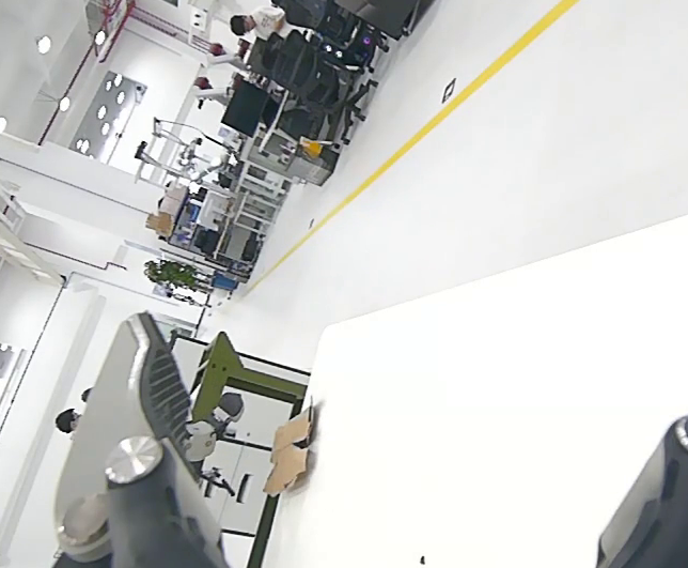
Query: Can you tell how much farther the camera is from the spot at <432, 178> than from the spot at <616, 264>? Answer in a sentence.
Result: Depth difference is 2.0 m.
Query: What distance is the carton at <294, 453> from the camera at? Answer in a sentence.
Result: The carton at <294, 453> sits about 0.9 m away.
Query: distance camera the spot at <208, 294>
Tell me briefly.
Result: Around 5.7 m.
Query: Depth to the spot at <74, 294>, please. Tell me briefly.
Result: 6.5 m or so.
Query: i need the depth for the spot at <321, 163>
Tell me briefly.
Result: Roughly 3.9 m from the viewpoint.
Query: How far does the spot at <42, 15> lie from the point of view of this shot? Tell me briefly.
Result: About 6.4 m.
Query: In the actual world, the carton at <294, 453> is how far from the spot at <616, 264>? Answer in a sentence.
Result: It's about 0.7 m.
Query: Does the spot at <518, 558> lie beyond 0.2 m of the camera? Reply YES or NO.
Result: YES.
